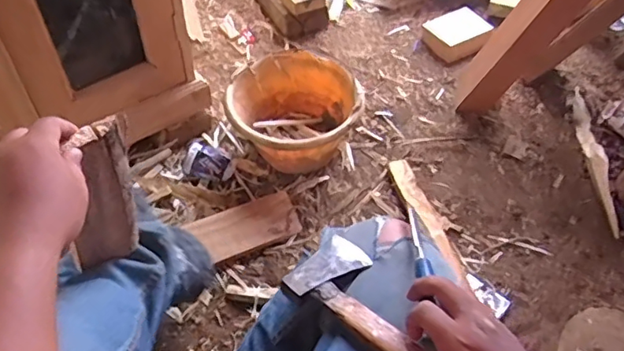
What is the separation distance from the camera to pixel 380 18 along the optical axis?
140.0 centimetres

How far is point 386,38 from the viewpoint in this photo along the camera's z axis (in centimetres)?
136.3

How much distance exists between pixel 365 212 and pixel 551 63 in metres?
0.602

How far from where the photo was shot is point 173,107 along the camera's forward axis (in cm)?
108.4

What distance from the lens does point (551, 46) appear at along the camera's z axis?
1297 millimetres

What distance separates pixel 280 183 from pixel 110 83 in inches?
14.31

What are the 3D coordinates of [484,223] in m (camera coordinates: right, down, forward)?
(0.324, 0.091, 1.035)

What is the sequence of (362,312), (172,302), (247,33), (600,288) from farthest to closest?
(247,33), (600,288), (172,302), (362,312)

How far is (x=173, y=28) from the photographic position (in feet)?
3.260

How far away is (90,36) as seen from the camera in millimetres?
932

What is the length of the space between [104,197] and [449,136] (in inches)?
29.35

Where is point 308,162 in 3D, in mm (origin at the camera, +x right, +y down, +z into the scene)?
(-7, -25, 1071)

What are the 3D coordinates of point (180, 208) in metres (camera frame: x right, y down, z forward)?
(-0.250, 0.062, 1.044)

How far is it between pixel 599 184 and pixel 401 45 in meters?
0.549

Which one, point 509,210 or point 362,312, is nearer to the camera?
point 362,312

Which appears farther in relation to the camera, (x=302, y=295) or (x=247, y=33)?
(x=247, y=33)

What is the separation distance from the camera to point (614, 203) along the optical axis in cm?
101.9

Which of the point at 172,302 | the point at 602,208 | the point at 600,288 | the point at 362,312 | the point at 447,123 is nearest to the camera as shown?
the point at 362,312

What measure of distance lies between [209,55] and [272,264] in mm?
592

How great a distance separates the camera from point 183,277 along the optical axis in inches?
32.27

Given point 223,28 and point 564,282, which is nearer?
point 564,282

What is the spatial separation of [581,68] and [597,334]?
658 mm

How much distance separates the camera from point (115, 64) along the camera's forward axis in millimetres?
985
